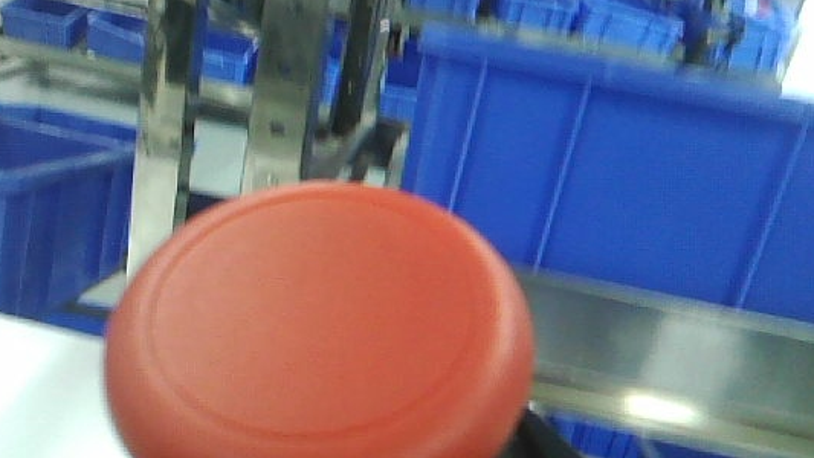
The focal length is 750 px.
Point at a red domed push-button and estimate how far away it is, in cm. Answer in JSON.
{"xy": [321, 348], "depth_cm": 7.6}
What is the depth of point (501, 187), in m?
0.51
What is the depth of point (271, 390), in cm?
7.2
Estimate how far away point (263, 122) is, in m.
0.62
